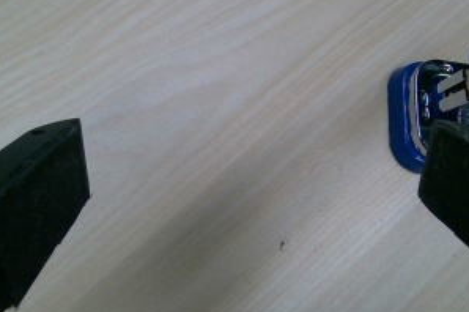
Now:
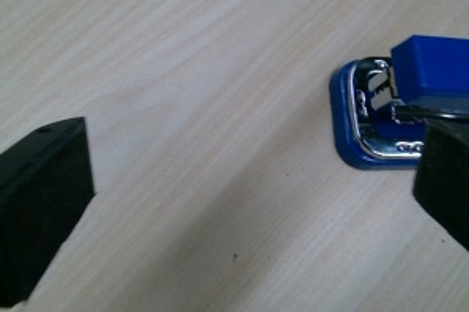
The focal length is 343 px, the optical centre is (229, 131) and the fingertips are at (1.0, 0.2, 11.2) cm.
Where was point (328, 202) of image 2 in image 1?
[379, 200]
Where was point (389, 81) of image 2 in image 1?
[465, 83]
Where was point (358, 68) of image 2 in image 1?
[422, 70]
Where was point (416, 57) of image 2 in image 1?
out of view
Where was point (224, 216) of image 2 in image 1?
[274, 202]
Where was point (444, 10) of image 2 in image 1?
out of view
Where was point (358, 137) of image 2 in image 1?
[418, 139]
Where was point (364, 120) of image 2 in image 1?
[424, 122]
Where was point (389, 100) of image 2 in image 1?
[464, 102]
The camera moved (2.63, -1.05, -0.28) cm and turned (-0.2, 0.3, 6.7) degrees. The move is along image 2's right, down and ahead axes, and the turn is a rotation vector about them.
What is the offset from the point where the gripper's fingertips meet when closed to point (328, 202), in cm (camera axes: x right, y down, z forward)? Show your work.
Same point in image 1: (379, 200)
Lens distortion: small
With the camera's turn undone = (379, 200) rotated by (0.2, -0.3, -6.7) degrees = (384, 181)
Disparity in x = 384 - 328 = 56 px
Pixels from centre = 384 - 229 = 155 px
Depth = (focal length * move right - pixels from centre * move ahead) / disparity = (343 * 2.63 - 155 * (-0.28)) / 56 = (902.09 - (-43.4)) / 56 = 945.49 / 56 = 16.9 cm
Right of the camera = (x - centre x) * depth / focal length = (328 - 229) * 16.9 / 343 = 4.9 cm
Down from the camera = (y - centre y) * depth / focal length = (202 - 131) * 16.9 / 343 = 3.5 cm
Offset = (right, down, depth) - fingertips = (4.9, 3.5, 16.9) - (1.0, 0.2, 11.2) = (3.9, 3.3, 5.7) cm
Between the fingers? no
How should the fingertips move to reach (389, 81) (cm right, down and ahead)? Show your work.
Same point in image 1: (465, 83)
Lens distortion: small
With the camera's turn undone = (465, 83) rotated by (0.2, -0.3, -6.7) degrees = (455, 55)
Disparity in x = 455 - 389 = 66 px
Pixels from centre = 455 - 229 = 226 px
Depth = (focal length * move right - pixels from centre * move ahead) / disparity = (343 * 2.63 - 226 * (-0.28)) / 66 = (902.09 - (-63.28)) / 66 = 965.37 / 66 = 14.6 cm
Right of the camera = (x - centre x) * depth / focal length = (389 - 229) * 14.6 / 343 = 6.8 cm
Down from the camera = (y - centre y) * depth / focal length = (81 - 131) * 14.6 / 343 = -2.1 cm
Offset = (right, down, depth) - fingertips = (6.8, -2.1, 14.6) - (1.0, 0.2, 11.2) = (5.8, -2.3, 3.4) cm
Between the fingers? no
